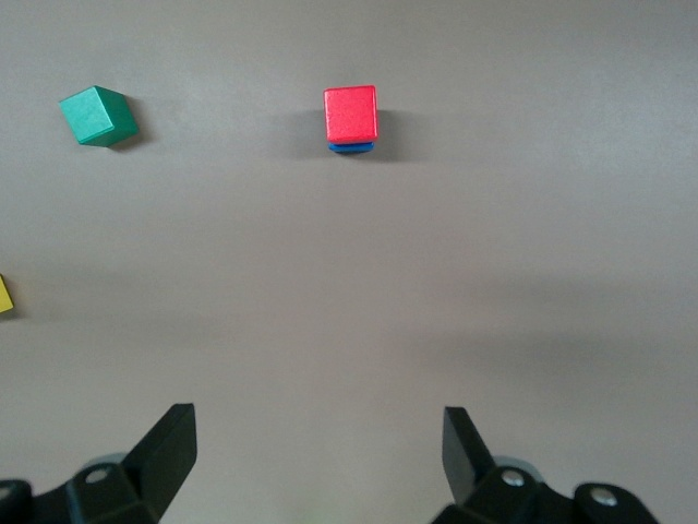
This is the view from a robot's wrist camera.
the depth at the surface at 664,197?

49.3 centimetres

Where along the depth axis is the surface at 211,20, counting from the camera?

48.1 centimetres

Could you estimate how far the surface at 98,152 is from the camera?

51.7 centimetres

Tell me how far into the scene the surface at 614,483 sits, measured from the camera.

57.2 centimetres

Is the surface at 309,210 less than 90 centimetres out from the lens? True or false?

true

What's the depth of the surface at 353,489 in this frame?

59.9 centimetres

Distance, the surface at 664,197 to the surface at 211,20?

56.8 centimetres

